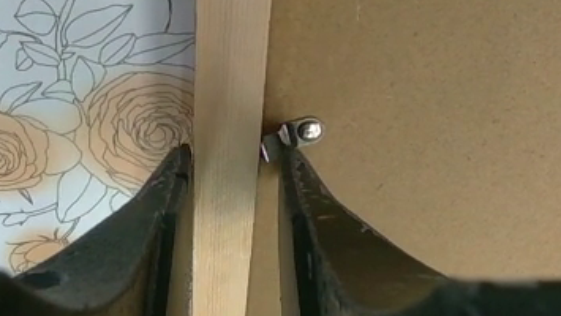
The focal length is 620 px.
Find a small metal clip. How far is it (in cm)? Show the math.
Position in the image: (301, 131)
Edges: (261, 150), (322, 122)
Size in pixels = √((322 - 261)² + (150 - 122)²) = 67 px
True size ≈ 1.6 cm
Depth = focal length · true size / size in pixels = 620 · 1.6 / 67 = 14.8 cm
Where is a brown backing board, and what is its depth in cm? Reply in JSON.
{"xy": [508, 13], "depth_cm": 14.0}
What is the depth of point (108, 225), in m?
0.098
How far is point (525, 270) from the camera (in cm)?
18.3
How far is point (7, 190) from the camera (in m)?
0.165
